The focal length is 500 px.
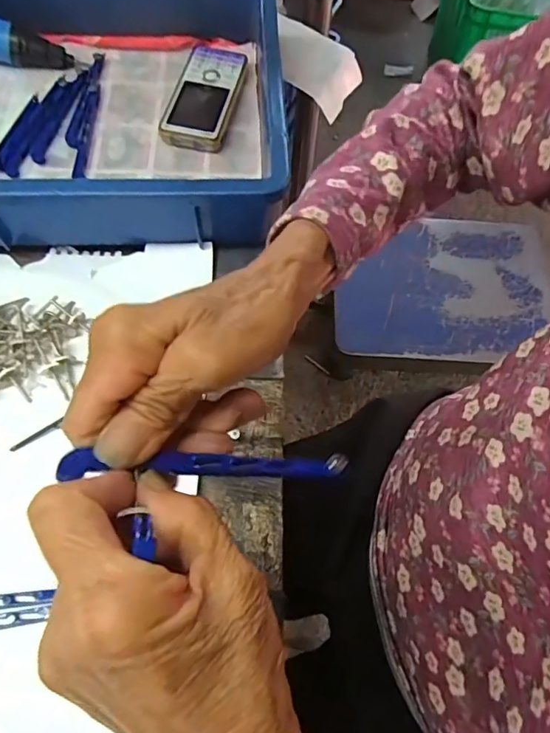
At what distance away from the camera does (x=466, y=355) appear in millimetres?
1020

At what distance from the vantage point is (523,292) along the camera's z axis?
3.601 feet

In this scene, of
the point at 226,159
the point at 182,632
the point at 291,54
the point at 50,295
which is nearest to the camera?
the point at 182,632

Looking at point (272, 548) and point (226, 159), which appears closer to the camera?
point (272, 548)

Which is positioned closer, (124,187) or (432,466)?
(432,466)

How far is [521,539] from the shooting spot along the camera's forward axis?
0.748ft

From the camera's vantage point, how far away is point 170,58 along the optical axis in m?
0.529

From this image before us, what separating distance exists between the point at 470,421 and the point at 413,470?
45 mm

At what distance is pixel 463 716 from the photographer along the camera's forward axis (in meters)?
0.253

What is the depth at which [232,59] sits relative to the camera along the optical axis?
19.68 inches

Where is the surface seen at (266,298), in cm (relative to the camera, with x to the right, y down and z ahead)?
(-0.3, -2.6, 19.5)

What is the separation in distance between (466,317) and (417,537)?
888 millimetres

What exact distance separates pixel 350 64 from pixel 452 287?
64.4cm

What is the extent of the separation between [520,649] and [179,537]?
7.09 inches

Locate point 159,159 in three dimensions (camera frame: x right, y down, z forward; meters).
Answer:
(-0.103, -0.187, 0.462)

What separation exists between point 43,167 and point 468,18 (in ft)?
4.609

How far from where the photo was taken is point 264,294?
0.196 metres

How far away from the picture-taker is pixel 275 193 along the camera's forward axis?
0.350 metres

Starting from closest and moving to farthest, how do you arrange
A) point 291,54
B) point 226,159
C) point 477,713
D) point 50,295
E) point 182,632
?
point 182,632 < point 477,713 < point 50,295 < point 226,159 < point 291,54

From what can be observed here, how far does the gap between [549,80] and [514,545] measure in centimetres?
21.9

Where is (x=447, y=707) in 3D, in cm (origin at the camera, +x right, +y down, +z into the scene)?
(9.4, 18.4, 26.0)

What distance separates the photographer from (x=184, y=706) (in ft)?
0.444

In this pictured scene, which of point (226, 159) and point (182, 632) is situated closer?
point (182, 632)
